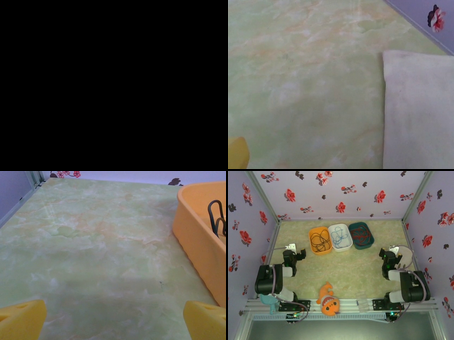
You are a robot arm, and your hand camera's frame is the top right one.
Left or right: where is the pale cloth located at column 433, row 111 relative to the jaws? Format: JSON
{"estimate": "right"}
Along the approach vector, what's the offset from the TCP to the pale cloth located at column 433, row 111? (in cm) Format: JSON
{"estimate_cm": 9.2}
